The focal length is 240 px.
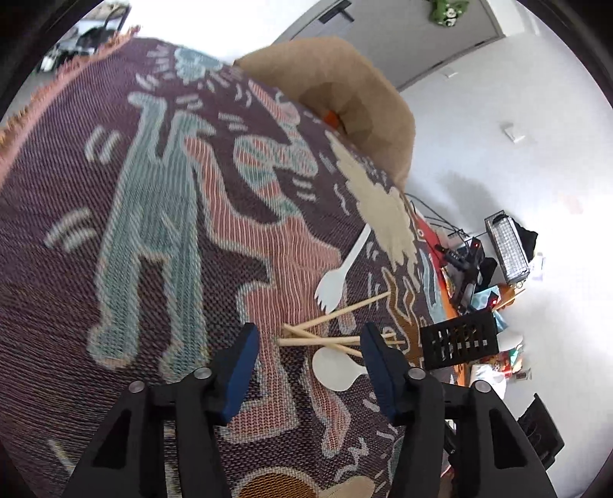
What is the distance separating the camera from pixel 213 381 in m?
0.07

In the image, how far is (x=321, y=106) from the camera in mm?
506

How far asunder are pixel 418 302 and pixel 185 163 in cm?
38.0

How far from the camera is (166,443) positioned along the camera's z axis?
0.08m

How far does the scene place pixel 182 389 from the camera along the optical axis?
6.6 cm

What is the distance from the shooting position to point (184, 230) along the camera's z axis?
0.14 metres

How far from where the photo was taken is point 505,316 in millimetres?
653

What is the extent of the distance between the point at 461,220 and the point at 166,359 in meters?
1.12

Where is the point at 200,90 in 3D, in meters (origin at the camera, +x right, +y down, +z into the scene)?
(-0.118, -0.192, 0.185)

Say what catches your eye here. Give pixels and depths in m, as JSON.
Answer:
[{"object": "chopsticks", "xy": [317, 341], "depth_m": 0.172}, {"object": "spork", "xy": [337, 276], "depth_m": 0.221}, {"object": "spoon bowl", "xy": [333, 370], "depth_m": 0.170}]

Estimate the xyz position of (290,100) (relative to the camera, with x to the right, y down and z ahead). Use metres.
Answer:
(-0.030, -0.279, 0.325)

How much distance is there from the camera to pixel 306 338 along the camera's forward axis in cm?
17.0

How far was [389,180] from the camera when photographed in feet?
1.69

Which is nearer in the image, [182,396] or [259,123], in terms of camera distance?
[182,396]

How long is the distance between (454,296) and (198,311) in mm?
664

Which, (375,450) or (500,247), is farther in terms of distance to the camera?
(500,247)

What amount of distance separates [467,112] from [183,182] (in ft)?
4.75

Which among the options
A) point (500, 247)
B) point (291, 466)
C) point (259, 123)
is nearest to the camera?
point (291, 466)
